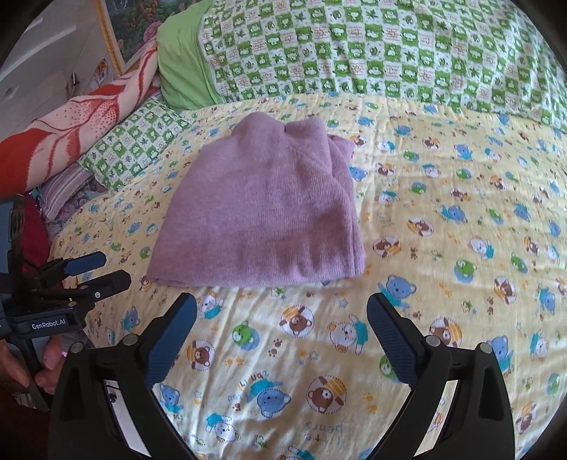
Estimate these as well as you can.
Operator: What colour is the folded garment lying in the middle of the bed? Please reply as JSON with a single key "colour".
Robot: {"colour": "purple"}
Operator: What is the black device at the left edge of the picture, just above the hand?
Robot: A small depth camera
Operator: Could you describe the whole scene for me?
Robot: A folded garment lies on a bed covered with a pale yellow sheet printed with little cartoon animals. Green-and-white checked bedding and a plain green cloth are at the far end, with a red and white patterned cloth on the left. Dark gripper jaws reach in from the bottom, and part of a hand and a small black camera show at the left edge.
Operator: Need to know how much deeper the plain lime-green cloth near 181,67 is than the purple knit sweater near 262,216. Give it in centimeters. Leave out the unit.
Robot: 28.7
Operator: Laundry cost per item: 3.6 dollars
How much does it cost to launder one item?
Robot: Laundering one item costs 3.6 dollars.
